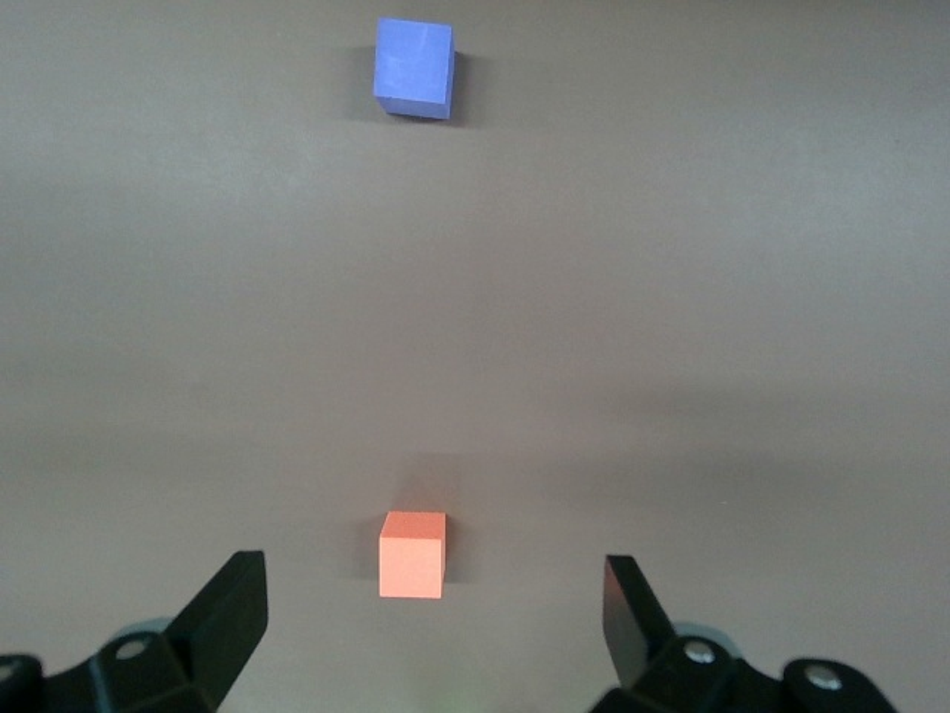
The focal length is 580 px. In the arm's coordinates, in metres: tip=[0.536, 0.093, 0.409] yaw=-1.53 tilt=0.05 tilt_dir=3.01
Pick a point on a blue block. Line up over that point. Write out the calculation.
Blue block: pixel (413, 51)
Where the gripper would land: (467, 352)
Error right in the image ≈ -0.040 m
Error up in the image ≈ 0.257 m
Image right, in the arm's axes = (cos(yaw), sin(yaw)) = (cos(-1.53), sin(-1.53)) = (0.041, -0.999)
Image up, in the arm's axes = (-sin(yaw), cos(yaw)) = (0.999, 0.041)
Move = error right × image right + error up × image up = -0.040 × (0.041, -0.999) + 0.257 × (0.999, 0.041) = (0.255, 0.050) m
Target = tip + move = (0.536, 0.093) + (0.255, 0.050) = (0.791, 0.143) m
Distance to move = √(0.255² + 0.050²) = 0.260 m
Already lined up (within 0.02 m)? 0.260 ≥ 0.02, so no
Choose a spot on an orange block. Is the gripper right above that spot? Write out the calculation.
Orange block: pixel (413, 535)
Where the gripper would land: (467, 352)
Error right in the image ≈ -0.053 m
Error up in the image ≈ -0.170 m
Image right, in the arm's axes = (cos(yaw), sin(yaw)) = (cos(-1.53), sin(-1.53)) = (0.041, -0.999)
Image up, in the arm's axes = (-sin(yaw), cos(yaw)) = (0.999, 0.041)
Move = error right × image right + error up × image up = -0.053 × (0.041, -0.999) + (-0.170) × (0.999, 0.041) = (-0.172, 0.046) m
Target = tip + move = (0.536, 0.093) + (-0.172, 0.046) = (0.364, 0.139) m
Distance to move = √((-0.172)² + 0.046²) = 0.178 m
Lined up (within 0.02 m)? 0.178 ≥ 0.02, so no
